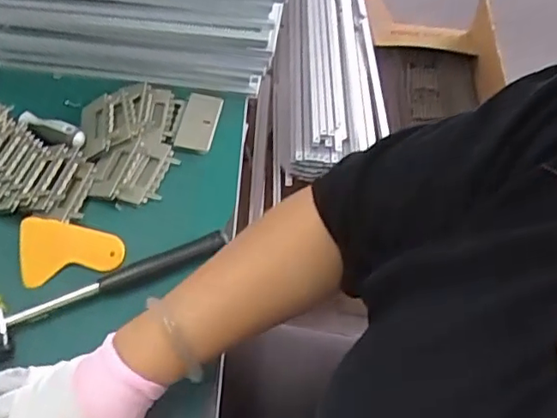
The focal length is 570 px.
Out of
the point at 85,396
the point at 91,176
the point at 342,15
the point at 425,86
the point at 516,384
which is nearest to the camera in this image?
the point at 516,384

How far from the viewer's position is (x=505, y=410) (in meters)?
0.26

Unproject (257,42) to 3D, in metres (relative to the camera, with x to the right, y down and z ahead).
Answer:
(-0.025, -0.187, 0.640)

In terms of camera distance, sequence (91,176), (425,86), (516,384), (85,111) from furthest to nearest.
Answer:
(425,86), (85,111), (91,176), (516,384)

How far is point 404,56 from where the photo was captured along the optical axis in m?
1.27

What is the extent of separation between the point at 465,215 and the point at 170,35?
1.496 feet

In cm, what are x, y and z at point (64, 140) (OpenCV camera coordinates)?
(-24.0, -7.7, 62.3)

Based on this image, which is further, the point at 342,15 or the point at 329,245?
the point at 342,15

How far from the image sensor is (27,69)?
2.327 feet

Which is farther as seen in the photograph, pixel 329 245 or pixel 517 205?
pixel 329 245

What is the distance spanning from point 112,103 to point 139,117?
0.04 m

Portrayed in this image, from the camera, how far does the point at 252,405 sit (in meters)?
0.61

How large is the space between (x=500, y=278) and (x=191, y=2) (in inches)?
18.94

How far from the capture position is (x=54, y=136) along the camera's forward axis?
62.7 cm

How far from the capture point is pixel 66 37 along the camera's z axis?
67.2 cm

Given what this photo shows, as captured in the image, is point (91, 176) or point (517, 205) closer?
point (517, 205)

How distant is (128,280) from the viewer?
0.54 metres

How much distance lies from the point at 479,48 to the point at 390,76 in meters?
0.22

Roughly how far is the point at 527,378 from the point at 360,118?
96.0 centimetres

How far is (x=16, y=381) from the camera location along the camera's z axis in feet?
1.57

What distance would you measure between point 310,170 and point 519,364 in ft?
2.00

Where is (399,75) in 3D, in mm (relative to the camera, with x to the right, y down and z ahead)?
(257, -285, 1250)

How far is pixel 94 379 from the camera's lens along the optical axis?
1.383ft
